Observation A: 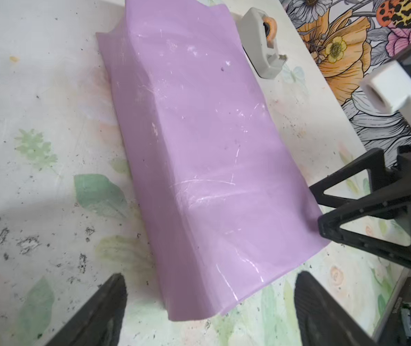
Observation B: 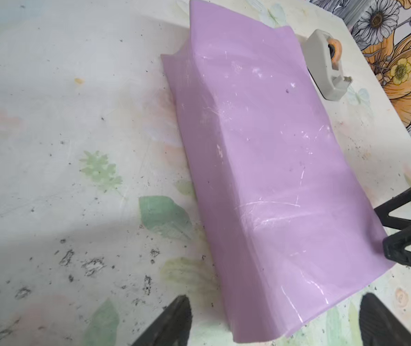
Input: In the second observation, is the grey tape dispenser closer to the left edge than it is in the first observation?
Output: no
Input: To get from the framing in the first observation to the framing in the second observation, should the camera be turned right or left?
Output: left
